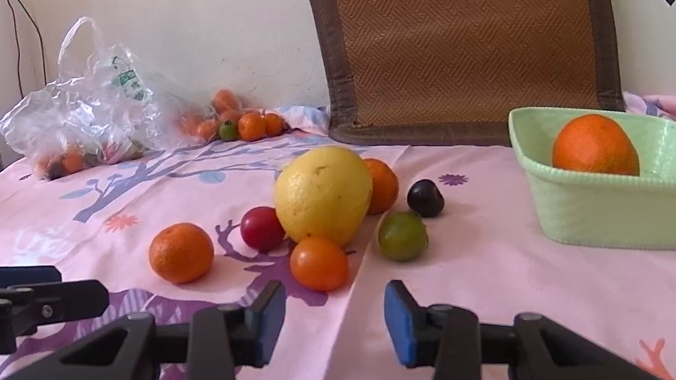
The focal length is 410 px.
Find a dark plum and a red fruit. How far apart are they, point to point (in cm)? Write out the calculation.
Dark plum: pixel (426, 198), depth ≈ 27.5 cm
Red fruit: pixel (262, 228), depth ≈ 25.6 cm
Gap in the image plane ≈ 11.0 cm
Depth gap = 27.5 - 25.6 = 1.9 cm
Total distance = √(gap in the image plane² + depth gap²) = √(11.0² + 1.9²) = 11.2 cm
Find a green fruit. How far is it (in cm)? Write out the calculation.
Pixel: (402, 235)
Edge pixels: (376, 236), (428, 236)
Span in the image = 428 - 376 = 52 px
Physical span ≈ 3.0 cm
Depth = focal length × physical span / span in the image = 410 × 3.0 / 52 = 23.7 cm
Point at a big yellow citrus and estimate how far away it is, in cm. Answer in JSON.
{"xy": [323, 194], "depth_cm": 22.4}
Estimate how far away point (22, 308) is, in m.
0.123
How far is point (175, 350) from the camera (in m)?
0.086
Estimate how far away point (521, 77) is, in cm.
45.6
